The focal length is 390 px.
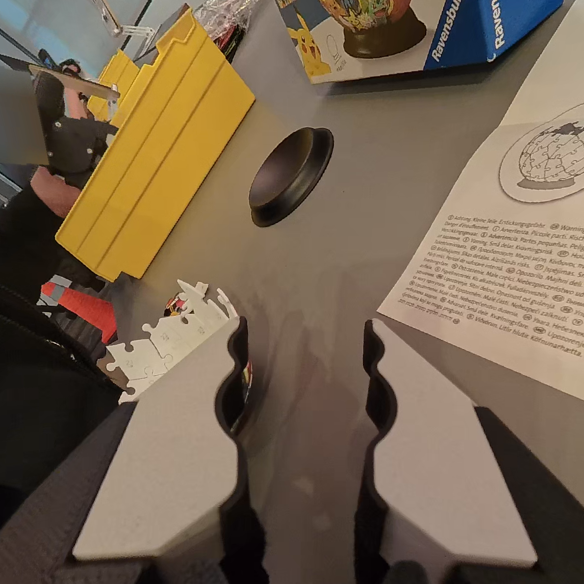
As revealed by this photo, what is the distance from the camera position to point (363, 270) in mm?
217

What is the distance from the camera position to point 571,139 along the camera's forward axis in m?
0.166

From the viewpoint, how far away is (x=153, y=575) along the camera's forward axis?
0.056 metres

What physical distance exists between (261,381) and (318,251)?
0.090m

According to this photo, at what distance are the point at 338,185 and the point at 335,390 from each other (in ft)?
0.495

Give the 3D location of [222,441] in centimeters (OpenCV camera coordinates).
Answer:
(-1.4, 3.2, 7.8)

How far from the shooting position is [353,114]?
0.318 meters

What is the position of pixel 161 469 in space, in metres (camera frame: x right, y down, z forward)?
(-0.025, 0.035, 0.072)

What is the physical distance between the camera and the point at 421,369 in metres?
0.102

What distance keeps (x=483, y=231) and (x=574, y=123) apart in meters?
0.052

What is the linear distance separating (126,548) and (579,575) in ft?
0.229

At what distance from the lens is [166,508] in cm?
6.4

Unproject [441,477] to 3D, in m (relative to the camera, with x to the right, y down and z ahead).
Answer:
(0.029, 0.036, 0.069)

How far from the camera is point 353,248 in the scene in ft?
0.767

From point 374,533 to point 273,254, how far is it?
245mm

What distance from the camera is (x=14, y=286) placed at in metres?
0.588

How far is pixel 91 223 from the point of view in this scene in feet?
1.563
